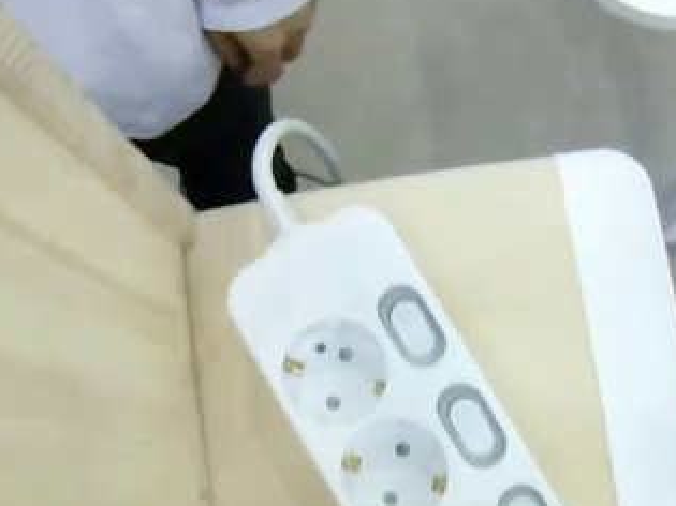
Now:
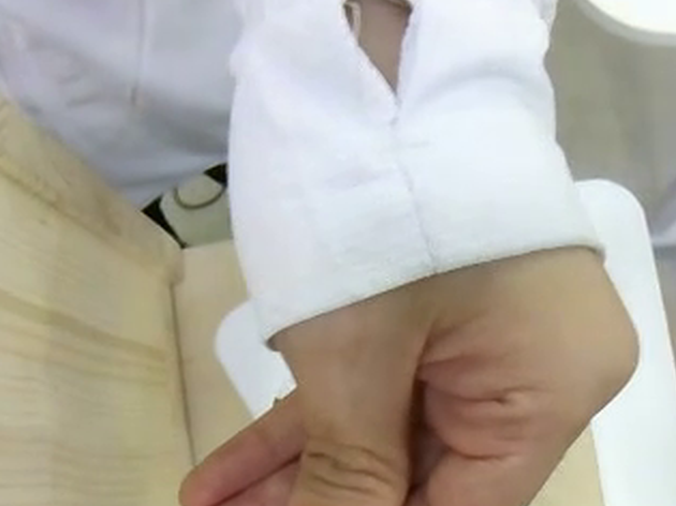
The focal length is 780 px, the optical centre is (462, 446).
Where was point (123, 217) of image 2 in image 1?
[139, 172]
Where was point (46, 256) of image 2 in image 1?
[66, 198]
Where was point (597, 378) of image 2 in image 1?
moved
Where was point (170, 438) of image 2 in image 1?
[180, 396]
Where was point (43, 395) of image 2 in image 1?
[60, 331]
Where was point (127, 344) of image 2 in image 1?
[141, 297]
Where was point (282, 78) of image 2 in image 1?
moved
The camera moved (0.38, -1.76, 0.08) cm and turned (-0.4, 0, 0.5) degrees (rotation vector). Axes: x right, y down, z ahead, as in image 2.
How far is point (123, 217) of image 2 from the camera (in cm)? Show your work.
In image 1: (139, 172)
Lens distortion: too large to triangulate
Depth ≈ 25.5 cm
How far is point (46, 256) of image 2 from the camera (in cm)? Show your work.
In image 1: (66, 198)
Lens distortion: too large to triangulate
Depth ≈ 19.7 cm
